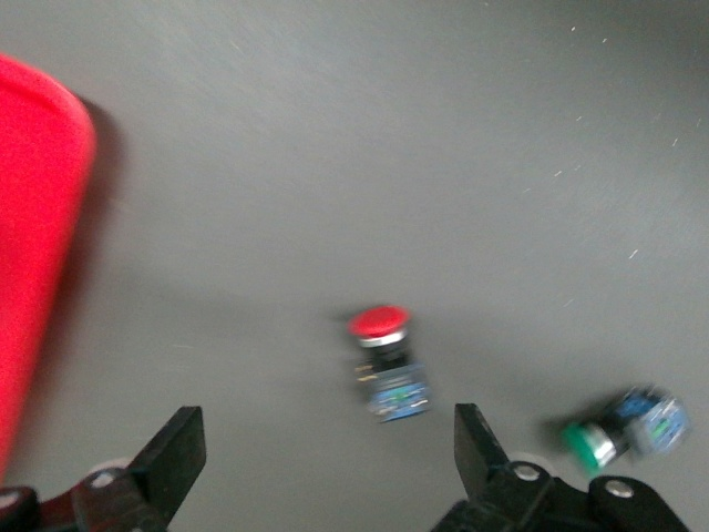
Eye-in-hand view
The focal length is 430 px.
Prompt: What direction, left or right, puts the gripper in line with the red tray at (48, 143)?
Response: Aligning the TCP with the red tray requires a shift to the left.

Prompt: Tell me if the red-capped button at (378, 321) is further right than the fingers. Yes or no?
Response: yes

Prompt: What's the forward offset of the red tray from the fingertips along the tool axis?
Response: The fingertips would draw even with the red tray after a forward move of 146 millimeters.

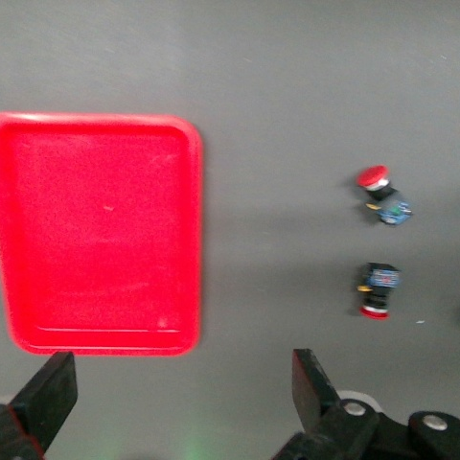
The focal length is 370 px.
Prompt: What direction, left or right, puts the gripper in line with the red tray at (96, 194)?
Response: Aligning the TCP with the red tray requires a shift to the left.

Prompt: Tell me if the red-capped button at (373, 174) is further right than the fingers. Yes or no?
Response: yes

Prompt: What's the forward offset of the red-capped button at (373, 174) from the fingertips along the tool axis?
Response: The fingertips would draw even with the red-capped button at (373, 174) after a forward move of 320 millimeters.

